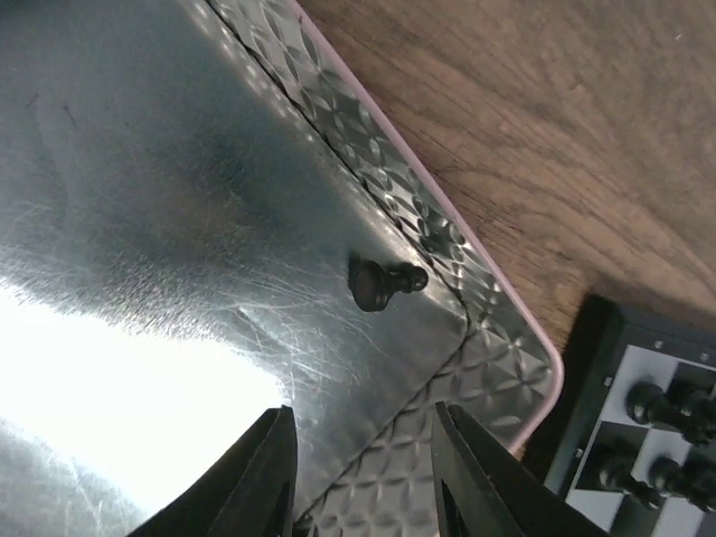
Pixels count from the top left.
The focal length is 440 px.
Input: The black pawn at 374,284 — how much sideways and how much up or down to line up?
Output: 0.1 inches to the right, then 0.4 inches up
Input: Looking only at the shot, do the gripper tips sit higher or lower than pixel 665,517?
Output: higher
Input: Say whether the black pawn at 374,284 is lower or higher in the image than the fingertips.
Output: higher
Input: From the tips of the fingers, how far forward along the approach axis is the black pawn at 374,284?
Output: approx. 2.0 inches
